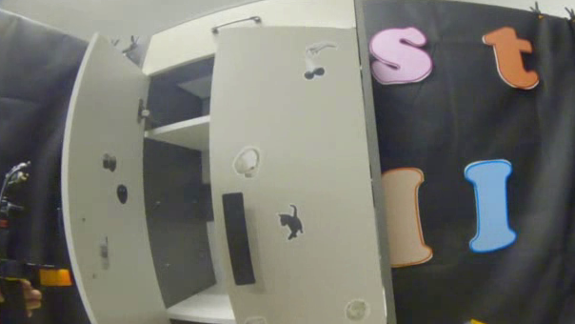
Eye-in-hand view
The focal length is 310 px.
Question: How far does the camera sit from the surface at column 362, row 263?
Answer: 44.3 cm

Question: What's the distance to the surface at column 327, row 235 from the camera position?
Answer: 45.4 cm

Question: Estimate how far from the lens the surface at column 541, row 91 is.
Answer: 74.6 cm

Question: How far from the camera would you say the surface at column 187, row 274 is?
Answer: 72.2 cm

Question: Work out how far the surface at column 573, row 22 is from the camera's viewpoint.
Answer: 70.0 cm

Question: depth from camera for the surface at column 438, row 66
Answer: 85.4 cm

